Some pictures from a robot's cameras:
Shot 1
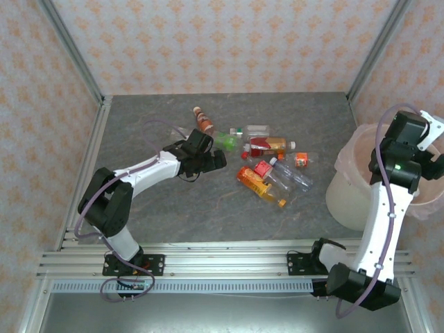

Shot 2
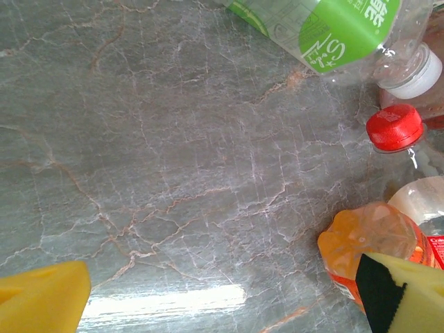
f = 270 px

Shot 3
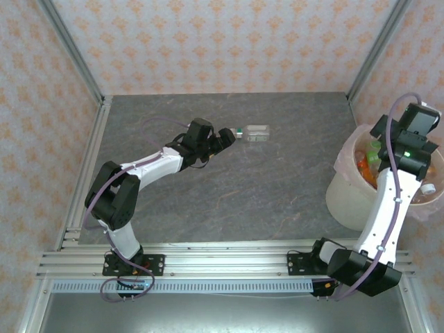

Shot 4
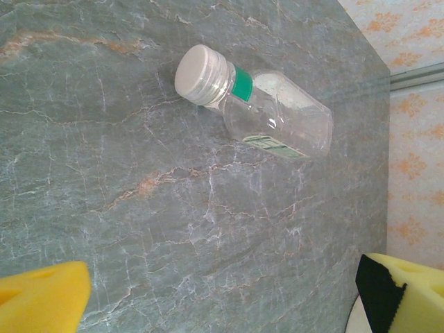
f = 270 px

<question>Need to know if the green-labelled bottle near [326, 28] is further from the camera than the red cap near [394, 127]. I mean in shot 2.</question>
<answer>no</answer>
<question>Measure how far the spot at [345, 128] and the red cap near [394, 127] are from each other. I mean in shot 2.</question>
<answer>0.041 meters</answer>
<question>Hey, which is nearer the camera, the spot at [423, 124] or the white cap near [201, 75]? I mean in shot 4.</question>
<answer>the white cap near [201, 75]</answer>
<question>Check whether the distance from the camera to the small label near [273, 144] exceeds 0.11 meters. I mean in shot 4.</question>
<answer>yes</answer>
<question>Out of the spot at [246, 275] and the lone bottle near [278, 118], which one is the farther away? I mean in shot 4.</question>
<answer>the spot at [246, 275]</answer>
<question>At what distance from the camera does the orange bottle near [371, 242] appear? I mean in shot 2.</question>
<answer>0.164 meters</answer>
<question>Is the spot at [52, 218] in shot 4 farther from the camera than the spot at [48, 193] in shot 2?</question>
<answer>yes</answer>
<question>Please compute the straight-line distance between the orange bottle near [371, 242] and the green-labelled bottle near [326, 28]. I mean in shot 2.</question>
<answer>0.126 meters</answer>
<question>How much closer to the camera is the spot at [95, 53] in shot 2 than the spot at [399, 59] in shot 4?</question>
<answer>0.434 meters</answer>
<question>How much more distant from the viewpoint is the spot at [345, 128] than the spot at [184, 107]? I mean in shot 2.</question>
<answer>0.047 meters</answer>
